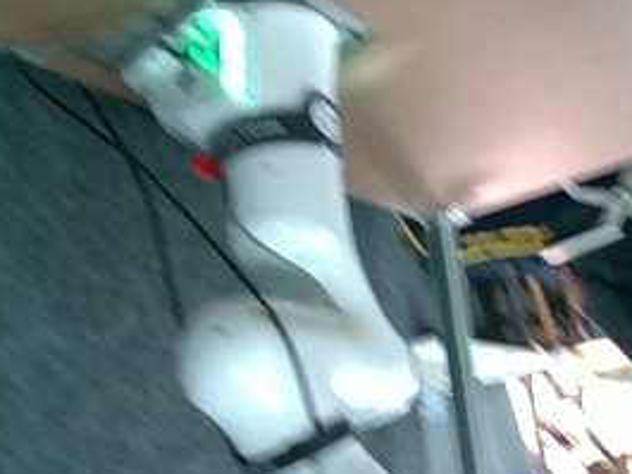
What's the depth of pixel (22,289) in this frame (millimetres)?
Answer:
Seen from the camera, pixel (22,289) lies at a depth of 915 mm.
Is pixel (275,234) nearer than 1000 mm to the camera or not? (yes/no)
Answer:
yes
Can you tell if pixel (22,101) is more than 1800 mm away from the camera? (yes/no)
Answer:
no
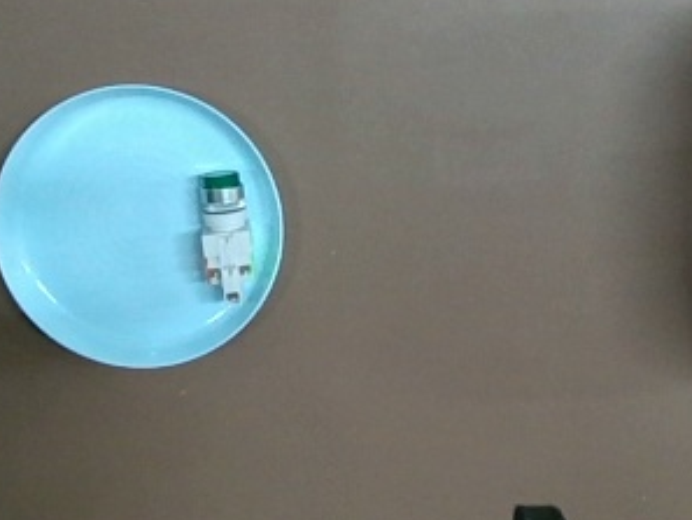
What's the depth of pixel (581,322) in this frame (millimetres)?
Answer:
Seen from the camera, pixel (581,322) lies at a depth of 618 mm.
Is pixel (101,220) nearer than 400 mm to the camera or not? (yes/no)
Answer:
no
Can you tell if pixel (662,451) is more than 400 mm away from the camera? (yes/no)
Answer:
yes
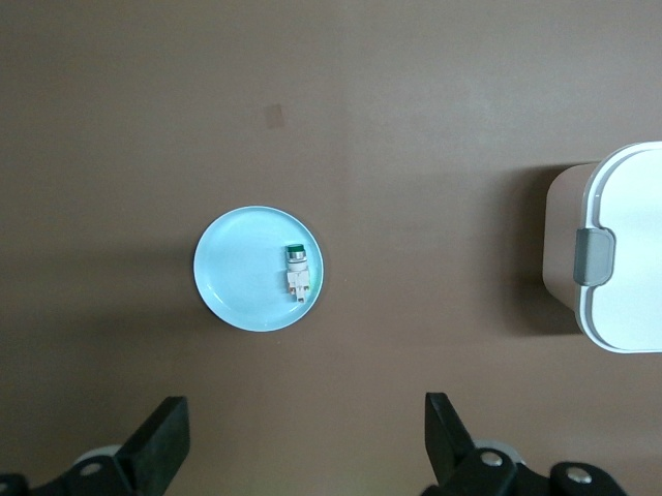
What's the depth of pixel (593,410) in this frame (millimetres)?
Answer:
Seen from the camera, pixel (593,410) lies at a depth of 641 mm.
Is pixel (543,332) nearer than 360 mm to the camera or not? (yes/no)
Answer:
no
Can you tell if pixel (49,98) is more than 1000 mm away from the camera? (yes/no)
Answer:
no
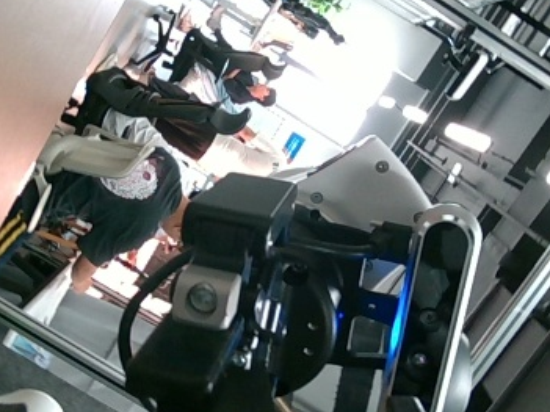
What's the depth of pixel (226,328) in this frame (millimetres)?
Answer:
Seen from the camera, pixel (226,328) lies at a depth of 263 mm.
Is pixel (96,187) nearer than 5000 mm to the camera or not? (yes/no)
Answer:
yes
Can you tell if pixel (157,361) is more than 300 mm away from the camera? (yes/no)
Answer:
no
